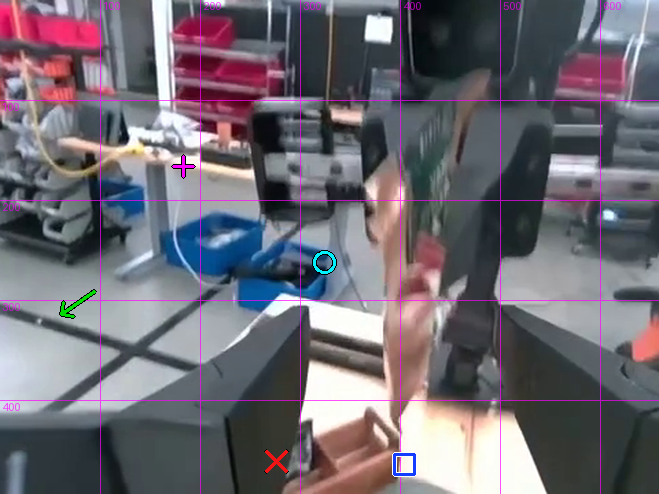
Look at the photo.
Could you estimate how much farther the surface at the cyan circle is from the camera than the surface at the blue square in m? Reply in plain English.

The surface at the cyan circle is farther by 2.10 m.

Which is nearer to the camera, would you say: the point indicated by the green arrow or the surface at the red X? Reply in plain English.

The surface at the red X is closer.

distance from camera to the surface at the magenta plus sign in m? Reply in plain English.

Roughly 2.24 m.

